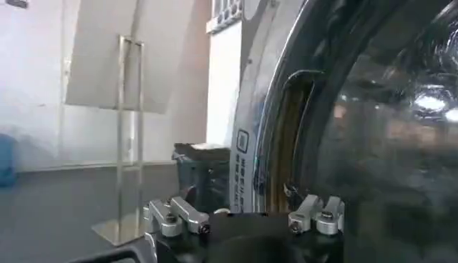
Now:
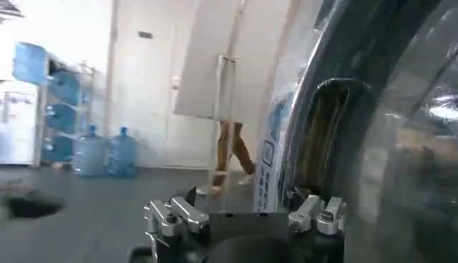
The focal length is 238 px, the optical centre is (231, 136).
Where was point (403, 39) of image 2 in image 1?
moved
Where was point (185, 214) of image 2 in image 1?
on the gripper
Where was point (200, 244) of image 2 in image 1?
on the gripper
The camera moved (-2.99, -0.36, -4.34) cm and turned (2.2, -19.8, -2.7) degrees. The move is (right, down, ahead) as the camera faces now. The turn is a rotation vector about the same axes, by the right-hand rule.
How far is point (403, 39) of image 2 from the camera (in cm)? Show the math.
In image 1: it moved, so can't triangulate
Depth ≈ 18.4 cm
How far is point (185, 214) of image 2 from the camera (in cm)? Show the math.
In image 1: it moves with the camera, so can't triangulate
Depth ≈ 13.7 cm
